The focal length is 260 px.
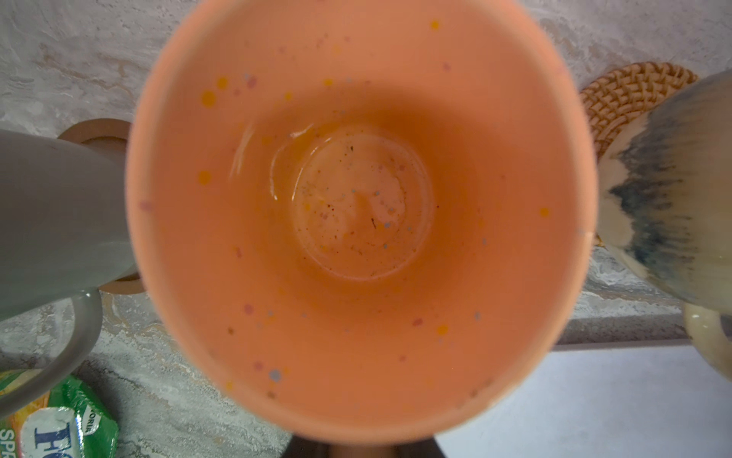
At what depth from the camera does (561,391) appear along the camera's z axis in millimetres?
181

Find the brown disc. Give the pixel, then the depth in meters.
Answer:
(95,132), 0.166 meters

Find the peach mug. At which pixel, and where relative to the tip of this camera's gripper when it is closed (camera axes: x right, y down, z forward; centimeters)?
(355, 218), offset (-0.4, -5.3, 3.9)

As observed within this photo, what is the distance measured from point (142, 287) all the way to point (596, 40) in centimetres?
33.2

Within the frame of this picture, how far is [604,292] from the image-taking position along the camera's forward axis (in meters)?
0.176

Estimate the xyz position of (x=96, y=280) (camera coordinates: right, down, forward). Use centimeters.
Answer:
(-14.5, 2.8, 13.9)

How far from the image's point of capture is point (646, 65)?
15.3cm

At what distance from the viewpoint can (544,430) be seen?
7.29 inches

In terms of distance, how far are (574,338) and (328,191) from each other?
0.639 feet

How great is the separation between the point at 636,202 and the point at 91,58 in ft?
1.060

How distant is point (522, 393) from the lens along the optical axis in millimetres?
183

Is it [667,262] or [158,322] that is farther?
[158,322]

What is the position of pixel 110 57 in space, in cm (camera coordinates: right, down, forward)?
(-16.8, -10.4, 17.0)

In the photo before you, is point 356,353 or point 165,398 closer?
point 356,353

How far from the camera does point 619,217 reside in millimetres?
123

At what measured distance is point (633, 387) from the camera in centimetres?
17.9

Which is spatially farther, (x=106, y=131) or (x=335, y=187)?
(x=106, y=131)

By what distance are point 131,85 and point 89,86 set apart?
0.096ft

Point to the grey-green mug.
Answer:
(52,218)

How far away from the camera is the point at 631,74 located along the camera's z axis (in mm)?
154
